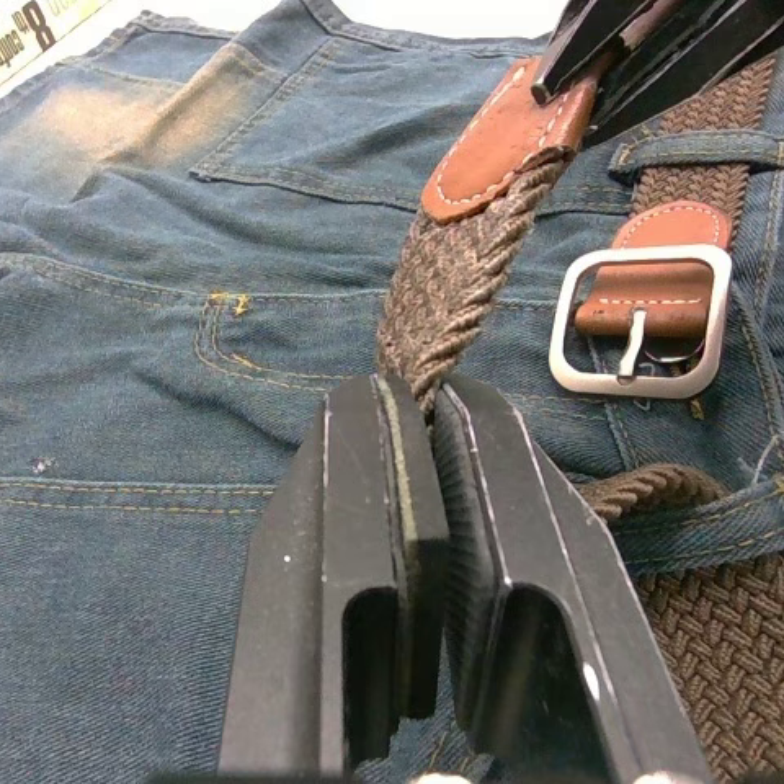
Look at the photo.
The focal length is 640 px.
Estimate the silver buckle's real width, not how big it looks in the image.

4.6 cm, roughly.

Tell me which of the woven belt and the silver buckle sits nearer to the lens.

The woven belt, I think.

